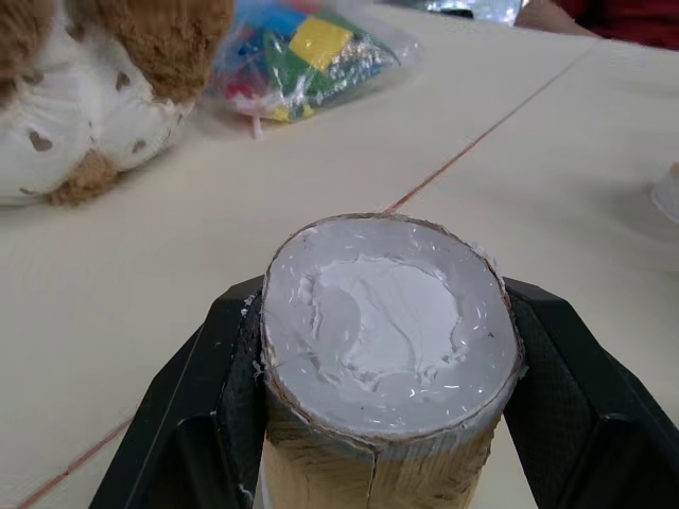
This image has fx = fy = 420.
Report the depth value at the upturned tan paper cup seen at [386, 361].
Depth: 72 millimetres.
which is nearer, the point at [16, 476] or the point at [342, 126]
The point at [16, 476], it seems.
ok so the point at [617, 385] and the point at [278, 125], which one is further away from the camera in this shot
Farther: the point at [278, 125]
What's the range from the camera to the point at [475, 146]?
Roughly 309 millimetres from the viewpoint.
Distance of the point at [588, 387] from the lens?
It's 61 millimetres away.
Please tell me the depth of the point at [543, 400] as seen from the camera.
Estimated at 70 millimetres.
How long would a straight line from the upturned tan paper cup seen at [386, 361] to the point at [543, 400] be?
Somewhere around 27 millimetres.
Estimate the true distance between the point at [475, 146] and the point at [617, 385].
That's roughly 274 millimetres.
